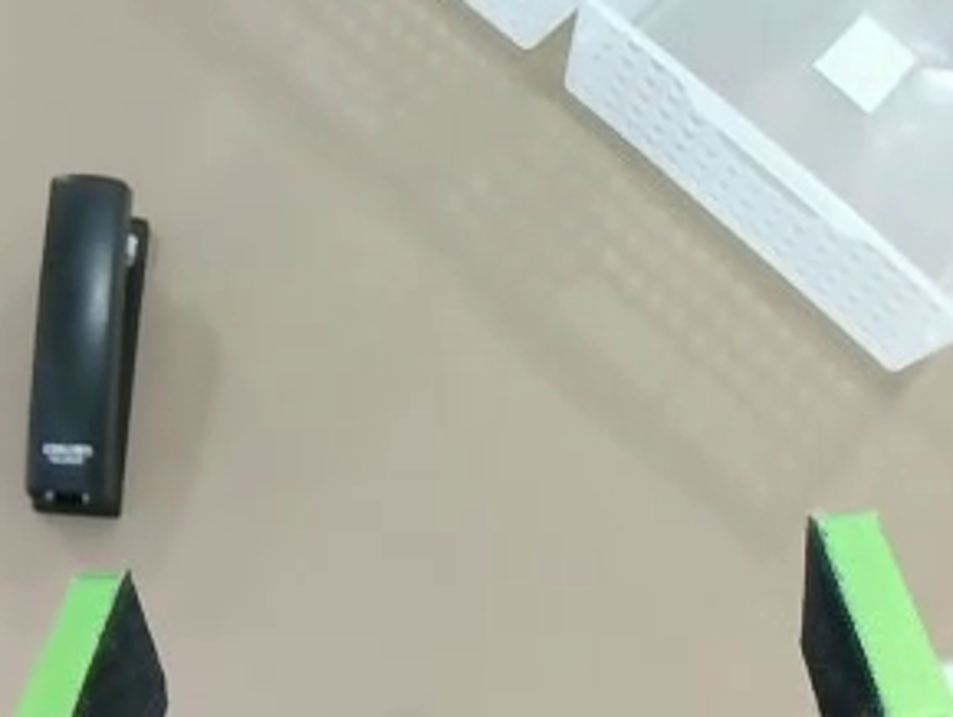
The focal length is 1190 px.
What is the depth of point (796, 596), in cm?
43.2
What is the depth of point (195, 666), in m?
0.401
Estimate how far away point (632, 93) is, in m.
0.479
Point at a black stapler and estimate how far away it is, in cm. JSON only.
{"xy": [93, 281], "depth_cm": 40.3}
